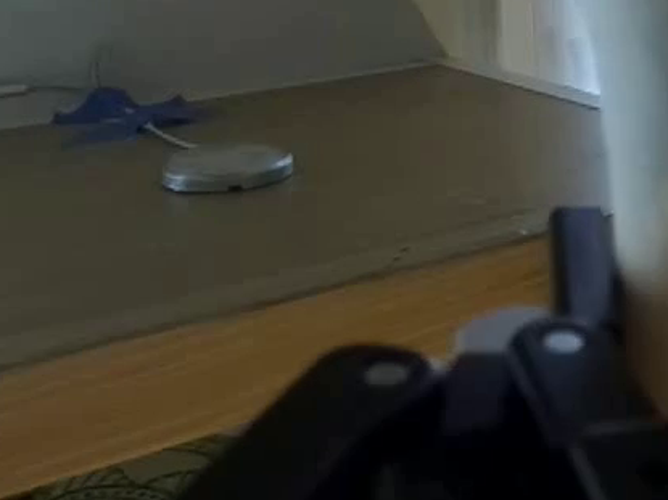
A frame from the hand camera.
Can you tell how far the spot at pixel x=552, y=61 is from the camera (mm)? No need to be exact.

Around 754 millimetres.

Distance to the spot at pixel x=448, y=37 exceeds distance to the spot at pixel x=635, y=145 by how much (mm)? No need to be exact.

The spot at pixel x=448, y=37 is 586 millimetres farther back.

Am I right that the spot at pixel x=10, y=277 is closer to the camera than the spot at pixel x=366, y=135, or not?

yep

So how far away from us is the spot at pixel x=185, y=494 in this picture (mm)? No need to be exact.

104 millimetres from the camera.

